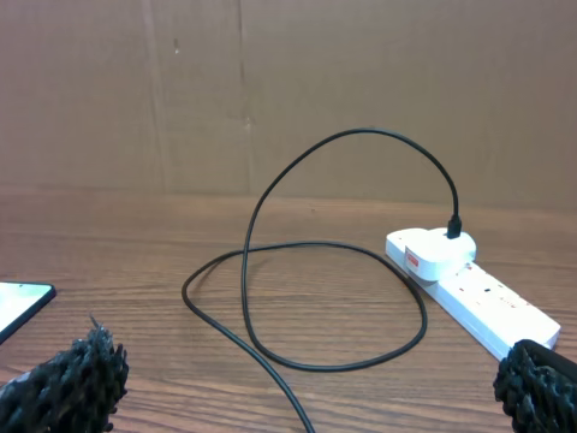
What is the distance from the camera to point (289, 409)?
28.6 centimetres

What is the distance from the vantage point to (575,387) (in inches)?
2.68

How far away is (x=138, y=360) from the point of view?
1.113 feet

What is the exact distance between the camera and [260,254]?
0.483m

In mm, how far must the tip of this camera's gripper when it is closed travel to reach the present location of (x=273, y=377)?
223

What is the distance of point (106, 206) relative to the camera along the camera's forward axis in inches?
24.87

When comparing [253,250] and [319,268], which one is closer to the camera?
[319,268]

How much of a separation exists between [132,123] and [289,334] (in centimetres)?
45.0

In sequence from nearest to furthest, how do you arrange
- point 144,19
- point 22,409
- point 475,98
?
point 22,409 < point 475,98 < point 144,19

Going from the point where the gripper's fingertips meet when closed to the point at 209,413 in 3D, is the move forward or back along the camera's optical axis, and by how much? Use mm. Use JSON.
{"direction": "forward", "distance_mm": 194}

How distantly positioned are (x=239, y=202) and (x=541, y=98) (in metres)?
0.463

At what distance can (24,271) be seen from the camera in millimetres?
472

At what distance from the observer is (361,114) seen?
0.564m

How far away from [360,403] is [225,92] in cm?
46.4

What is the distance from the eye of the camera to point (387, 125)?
0.564 metres

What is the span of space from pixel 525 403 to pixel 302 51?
0.534m

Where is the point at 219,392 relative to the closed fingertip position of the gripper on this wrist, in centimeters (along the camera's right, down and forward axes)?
(-6.0, 10.1, 20.9)

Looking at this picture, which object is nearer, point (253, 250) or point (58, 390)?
point (58, 390)

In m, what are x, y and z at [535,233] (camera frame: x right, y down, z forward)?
(0.335, 0.024, 0.500)

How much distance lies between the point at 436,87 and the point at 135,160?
48.5 cm

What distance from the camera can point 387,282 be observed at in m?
0.419

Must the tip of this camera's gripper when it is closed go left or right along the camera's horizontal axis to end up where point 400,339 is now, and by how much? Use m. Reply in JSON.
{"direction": "right", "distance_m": 0.093}

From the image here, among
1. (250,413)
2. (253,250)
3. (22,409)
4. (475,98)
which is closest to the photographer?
(22,409)

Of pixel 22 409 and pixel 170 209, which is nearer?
pixel 22 409

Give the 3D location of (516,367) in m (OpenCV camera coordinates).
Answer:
(0.055, 0.036, 0.089)

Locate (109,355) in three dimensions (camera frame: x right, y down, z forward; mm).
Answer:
(-40, 32, 92)

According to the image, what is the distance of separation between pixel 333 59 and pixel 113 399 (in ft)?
1.727
